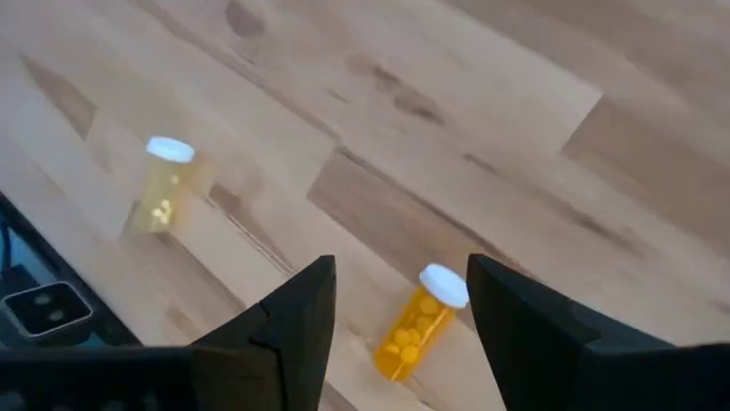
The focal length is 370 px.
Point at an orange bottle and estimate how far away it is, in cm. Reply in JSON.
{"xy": [413, 323], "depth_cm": 19.7}
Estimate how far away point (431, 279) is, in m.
0.187
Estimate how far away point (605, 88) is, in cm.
16.9
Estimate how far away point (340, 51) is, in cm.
21.2
